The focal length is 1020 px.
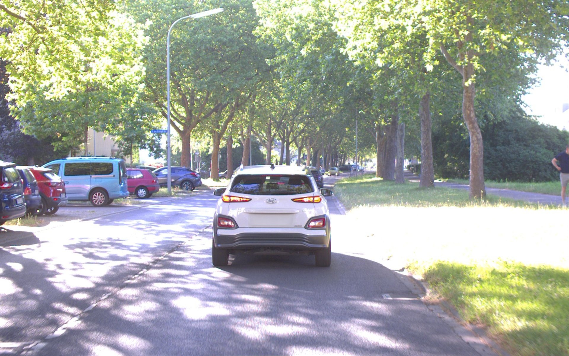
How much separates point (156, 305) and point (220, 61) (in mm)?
53235

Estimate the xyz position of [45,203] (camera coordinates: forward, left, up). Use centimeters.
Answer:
(2866, 669, -81)

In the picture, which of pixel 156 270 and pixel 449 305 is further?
pixel 156 270

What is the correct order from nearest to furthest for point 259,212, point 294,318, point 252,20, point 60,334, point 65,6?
point 60,334 → point 294,318 → point 259,212 → point 65,6 → point 252,20

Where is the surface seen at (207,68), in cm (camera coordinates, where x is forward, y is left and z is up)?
(6663, 494, 693)

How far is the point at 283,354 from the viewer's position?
8.32 meters

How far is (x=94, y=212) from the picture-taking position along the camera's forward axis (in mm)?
32808

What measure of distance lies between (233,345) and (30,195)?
16.4 metres

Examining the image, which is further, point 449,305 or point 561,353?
point 449,305

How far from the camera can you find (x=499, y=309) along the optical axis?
9.83 metres

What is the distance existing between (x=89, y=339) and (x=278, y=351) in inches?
71.6

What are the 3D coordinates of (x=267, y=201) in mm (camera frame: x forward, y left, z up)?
(14528, 217, -389)

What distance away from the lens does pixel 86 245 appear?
20.1 m

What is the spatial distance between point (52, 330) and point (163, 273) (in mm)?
5081

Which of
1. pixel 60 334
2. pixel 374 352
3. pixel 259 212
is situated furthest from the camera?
pixel 259 212

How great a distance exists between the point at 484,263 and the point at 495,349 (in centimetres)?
549

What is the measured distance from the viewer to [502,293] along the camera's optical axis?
429 inches

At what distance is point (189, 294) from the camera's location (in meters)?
12.4

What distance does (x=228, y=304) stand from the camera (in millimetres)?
11440

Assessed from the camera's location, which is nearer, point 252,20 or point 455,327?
point 455,327

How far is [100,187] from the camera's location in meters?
37.9

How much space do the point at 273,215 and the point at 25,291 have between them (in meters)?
3.57

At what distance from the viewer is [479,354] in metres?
8.26
